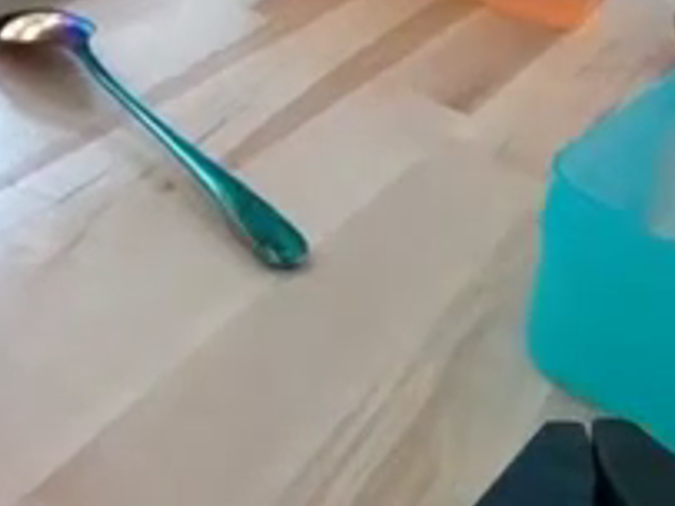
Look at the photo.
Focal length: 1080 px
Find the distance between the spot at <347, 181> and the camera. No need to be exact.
39 centimeters.

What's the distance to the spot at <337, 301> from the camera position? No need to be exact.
34 centimeters.

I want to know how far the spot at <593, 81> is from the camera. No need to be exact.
50 centimeters.

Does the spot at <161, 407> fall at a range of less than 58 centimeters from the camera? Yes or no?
Yes.

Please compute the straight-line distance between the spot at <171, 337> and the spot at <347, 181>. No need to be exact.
11 centimeters.

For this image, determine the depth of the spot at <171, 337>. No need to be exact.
31 centimeters.

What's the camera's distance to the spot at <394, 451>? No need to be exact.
29 centimeters.

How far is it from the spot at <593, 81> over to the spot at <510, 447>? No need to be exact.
25 centimeters.

